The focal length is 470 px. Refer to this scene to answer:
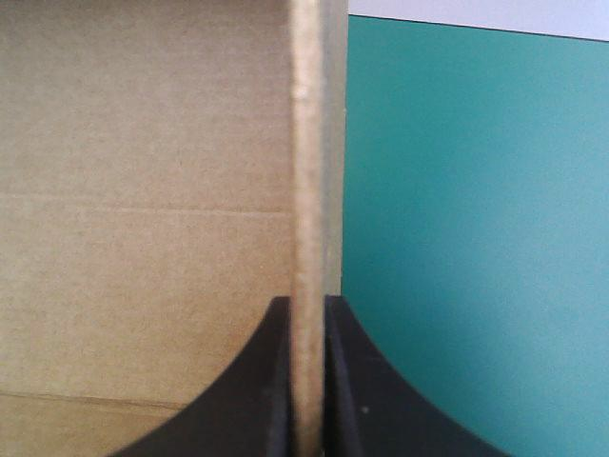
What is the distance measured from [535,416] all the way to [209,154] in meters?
0.292

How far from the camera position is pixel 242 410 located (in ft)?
0.231

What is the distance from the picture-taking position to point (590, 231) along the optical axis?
353mm

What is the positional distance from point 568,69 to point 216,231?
374 mm

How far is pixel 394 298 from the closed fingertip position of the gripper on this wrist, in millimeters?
287

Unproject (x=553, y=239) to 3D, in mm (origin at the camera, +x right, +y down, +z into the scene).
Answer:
(191, 25, 362)

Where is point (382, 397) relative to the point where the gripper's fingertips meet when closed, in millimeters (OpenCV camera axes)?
(11, -2, -47)

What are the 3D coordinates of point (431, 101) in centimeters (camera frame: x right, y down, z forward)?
(12.4, -10.1, 45.6)

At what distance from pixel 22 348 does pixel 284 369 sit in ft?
0.525

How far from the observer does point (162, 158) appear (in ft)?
0.579

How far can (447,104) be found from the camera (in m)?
0.448

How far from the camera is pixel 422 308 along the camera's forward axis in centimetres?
38.3

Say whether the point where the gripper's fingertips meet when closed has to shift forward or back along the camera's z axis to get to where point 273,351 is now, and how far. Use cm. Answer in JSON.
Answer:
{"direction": "back", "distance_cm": 3.2}

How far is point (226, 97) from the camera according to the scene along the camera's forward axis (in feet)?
0.561

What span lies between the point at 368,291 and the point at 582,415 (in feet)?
0.562

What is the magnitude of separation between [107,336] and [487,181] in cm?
32.6

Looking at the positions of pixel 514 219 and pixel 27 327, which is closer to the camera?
pixel 27 327

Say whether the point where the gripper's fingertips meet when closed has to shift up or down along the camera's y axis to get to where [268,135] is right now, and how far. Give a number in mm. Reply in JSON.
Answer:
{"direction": "up", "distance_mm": 58}

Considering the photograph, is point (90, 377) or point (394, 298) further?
point (394, 298)

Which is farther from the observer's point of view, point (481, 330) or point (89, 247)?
point (481, 330)

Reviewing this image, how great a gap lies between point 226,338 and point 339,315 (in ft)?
0.296

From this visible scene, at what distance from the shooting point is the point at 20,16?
17.5 centimetres

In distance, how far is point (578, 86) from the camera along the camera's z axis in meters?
0.402

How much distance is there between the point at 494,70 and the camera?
441mm

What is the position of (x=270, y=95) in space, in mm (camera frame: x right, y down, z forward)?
(-12, -40, 169)
